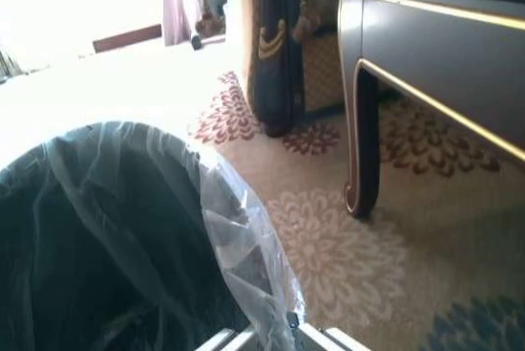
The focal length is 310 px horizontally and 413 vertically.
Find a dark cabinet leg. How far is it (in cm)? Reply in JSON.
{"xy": [360, 189], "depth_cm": 75.3}
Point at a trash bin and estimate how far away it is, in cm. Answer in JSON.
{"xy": [117, 244], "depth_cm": 21.6}
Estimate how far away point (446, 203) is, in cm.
79.0
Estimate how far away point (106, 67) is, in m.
2.678
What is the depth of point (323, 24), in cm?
104.0
